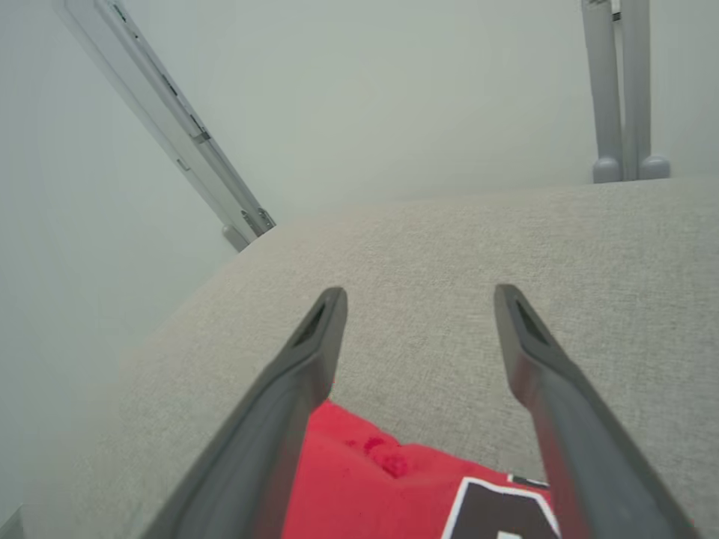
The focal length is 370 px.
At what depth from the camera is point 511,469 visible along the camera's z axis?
0.567ft

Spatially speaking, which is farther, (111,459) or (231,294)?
(231,294)

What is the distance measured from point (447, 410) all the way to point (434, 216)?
24.5 centimetres

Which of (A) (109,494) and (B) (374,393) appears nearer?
(B) (374,393)

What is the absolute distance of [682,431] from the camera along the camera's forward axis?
14.8 cm

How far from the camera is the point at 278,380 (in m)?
0.080

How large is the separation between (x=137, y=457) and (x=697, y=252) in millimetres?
454

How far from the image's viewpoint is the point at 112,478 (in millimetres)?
323

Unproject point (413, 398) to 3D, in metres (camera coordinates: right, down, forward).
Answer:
(0.034, 0.082, 0.233)

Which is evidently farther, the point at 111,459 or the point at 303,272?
the point at 303,272

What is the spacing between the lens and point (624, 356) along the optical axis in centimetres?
18.7

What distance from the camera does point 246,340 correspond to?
1.233 feet

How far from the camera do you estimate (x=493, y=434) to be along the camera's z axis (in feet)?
0.626

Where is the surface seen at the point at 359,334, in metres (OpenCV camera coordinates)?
(0.001, 0.053, 0.304)

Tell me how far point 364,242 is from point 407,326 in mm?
167

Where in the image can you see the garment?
[392, 486]

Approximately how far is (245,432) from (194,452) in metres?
0.272

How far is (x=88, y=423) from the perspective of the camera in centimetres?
40.9
